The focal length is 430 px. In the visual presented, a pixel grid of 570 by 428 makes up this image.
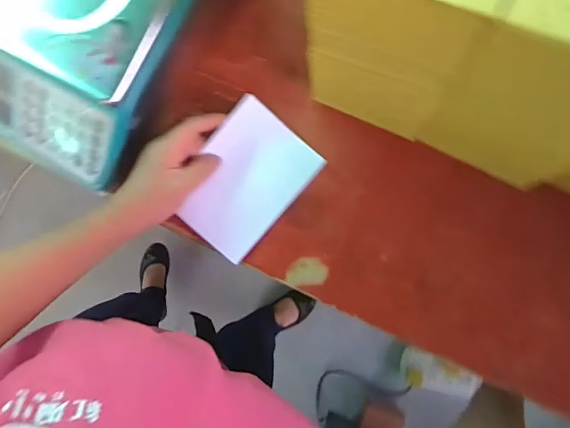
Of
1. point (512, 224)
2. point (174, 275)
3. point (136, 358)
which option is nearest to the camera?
point (136, 358)

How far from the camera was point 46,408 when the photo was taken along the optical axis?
217 millimetres

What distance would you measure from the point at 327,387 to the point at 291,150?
3.367 ft

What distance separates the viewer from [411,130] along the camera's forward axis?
0.45 metres

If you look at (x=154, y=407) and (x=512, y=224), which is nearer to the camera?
(x=154, y=407)

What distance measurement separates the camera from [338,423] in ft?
3.72

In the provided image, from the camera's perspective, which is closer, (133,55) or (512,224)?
(133,55)

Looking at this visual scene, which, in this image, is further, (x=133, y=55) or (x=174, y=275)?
(x=174, y=275)

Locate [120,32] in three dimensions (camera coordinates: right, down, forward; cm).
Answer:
(-15.2, -16.8, 39.2)

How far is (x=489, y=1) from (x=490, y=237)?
259 millimetres

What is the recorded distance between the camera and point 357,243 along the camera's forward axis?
463mm

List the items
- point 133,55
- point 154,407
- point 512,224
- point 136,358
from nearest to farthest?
1. point 154,407
2. point 136,358
3. point 133,55
4. point 512,224

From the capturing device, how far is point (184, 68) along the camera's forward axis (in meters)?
0.47

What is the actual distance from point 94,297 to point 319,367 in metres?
0.72

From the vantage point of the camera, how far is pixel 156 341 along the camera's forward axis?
32.6 centimetres

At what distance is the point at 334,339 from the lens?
4.440 feet

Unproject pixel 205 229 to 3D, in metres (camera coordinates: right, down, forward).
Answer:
(-0.087, 0.017, 0.463)

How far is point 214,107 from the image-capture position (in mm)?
487

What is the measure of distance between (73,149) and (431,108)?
35.9cm

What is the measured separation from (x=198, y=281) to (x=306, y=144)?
92.1 cm

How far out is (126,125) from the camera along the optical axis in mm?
429

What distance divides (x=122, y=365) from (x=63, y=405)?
1.99 inches

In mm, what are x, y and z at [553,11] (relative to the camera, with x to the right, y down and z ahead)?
(148, -113, 246)
